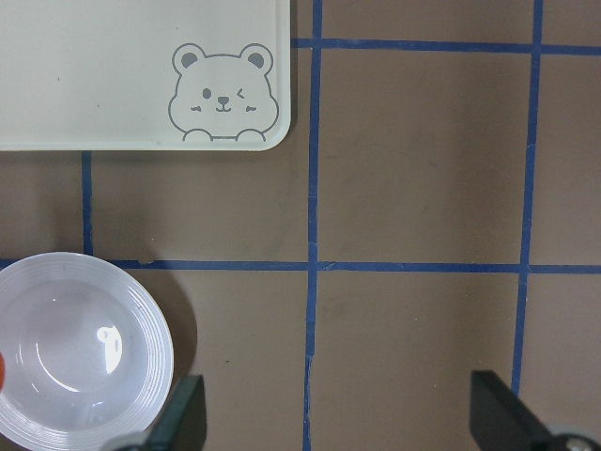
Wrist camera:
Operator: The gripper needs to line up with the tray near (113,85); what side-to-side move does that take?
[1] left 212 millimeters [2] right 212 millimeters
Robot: [1]
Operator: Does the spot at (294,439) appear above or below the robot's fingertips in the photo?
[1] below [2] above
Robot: [1]
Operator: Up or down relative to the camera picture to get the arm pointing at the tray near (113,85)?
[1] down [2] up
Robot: [2]
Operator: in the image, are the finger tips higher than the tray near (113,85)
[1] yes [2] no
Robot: [2]
